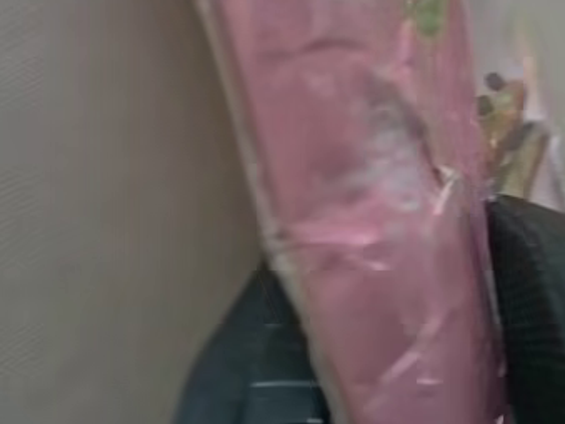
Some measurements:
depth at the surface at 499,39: 14.3 cm
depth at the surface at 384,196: 6.4 cm
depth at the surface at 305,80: 6.1 cm
